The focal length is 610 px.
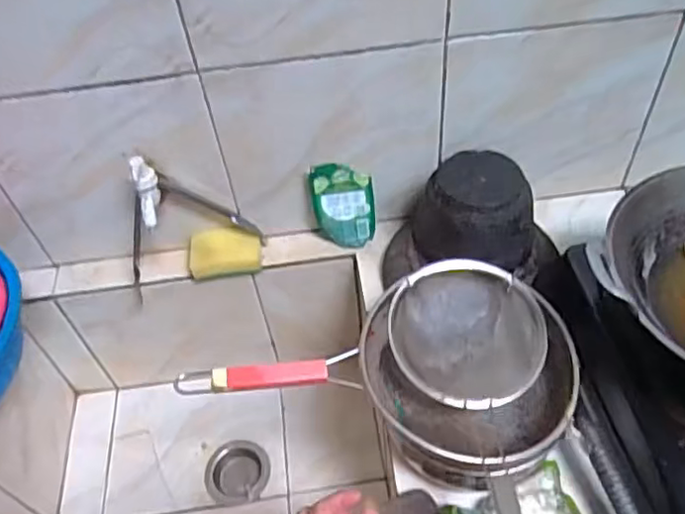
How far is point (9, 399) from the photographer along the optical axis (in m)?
0.875

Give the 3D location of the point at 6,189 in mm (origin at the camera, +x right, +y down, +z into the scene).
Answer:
(-457, -92, 832)

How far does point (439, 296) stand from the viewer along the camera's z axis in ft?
2.292

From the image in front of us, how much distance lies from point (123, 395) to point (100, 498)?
180 millimetres

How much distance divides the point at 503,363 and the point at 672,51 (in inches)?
19.17

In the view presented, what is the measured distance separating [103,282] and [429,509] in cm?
59.2

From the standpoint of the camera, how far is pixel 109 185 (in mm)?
850

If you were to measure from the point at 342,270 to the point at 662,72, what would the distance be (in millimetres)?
520

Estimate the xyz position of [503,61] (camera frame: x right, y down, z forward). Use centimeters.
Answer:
(20.4, -24.7, 77.5)

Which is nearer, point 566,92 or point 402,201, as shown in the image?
point 566,92

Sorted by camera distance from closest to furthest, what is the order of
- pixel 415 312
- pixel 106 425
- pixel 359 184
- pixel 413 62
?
1. pixel 415 312
2. pixel 413 62
3. pixel 359 184
4. pixel 106 425

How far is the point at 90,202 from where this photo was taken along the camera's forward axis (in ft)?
2.840

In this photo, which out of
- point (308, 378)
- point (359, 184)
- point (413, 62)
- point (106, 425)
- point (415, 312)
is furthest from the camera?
point (106, 425)

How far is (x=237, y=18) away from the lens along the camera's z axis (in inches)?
27.41

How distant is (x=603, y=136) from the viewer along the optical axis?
2.849 ft

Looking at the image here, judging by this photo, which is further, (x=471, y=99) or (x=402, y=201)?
(x=402, y=201)

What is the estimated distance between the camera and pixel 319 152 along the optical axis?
0.858 meters

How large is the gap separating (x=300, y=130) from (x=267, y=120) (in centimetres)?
4.6

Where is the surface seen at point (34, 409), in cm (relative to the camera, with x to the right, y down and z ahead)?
(-47.5, 23.5, 94.5)

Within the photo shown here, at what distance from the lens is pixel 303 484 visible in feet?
3.229

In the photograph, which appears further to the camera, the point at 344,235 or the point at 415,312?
the point at 344,235

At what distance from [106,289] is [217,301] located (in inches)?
6.78

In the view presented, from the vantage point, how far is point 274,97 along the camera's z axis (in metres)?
0.787
